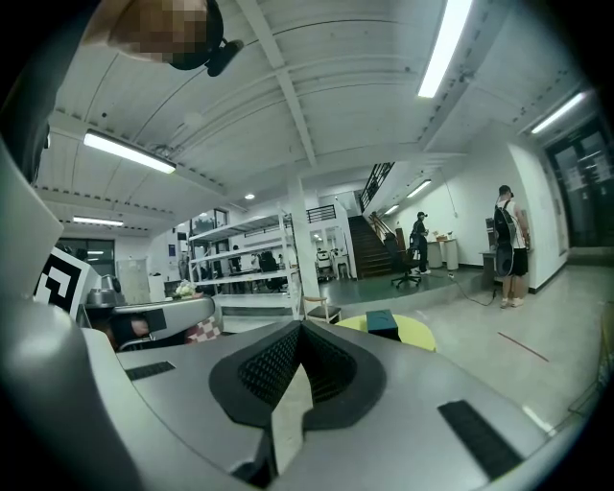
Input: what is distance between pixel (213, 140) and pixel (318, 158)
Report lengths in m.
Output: 1.61m
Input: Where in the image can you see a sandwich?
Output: I can't find the sandwich in this picture.
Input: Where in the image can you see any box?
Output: (383, 323)
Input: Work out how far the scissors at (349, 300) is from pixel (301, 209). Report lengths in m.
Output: I don't see the scissors anywhere in the frame.
